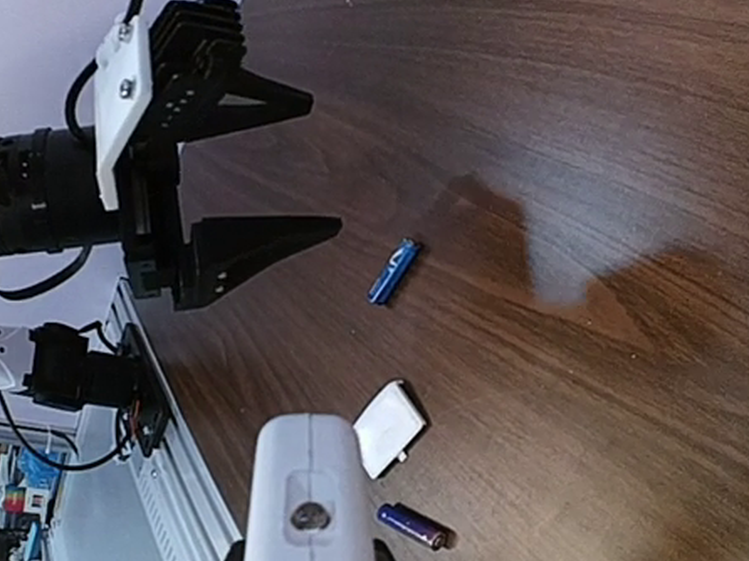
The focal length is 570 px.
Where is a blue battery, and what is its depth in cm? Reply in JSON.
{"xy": [408, 249], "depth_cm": 31.6}
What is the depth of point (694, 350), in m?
0.176
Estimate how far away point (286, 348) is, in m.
0.409
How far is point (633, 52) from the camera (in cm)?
22.0
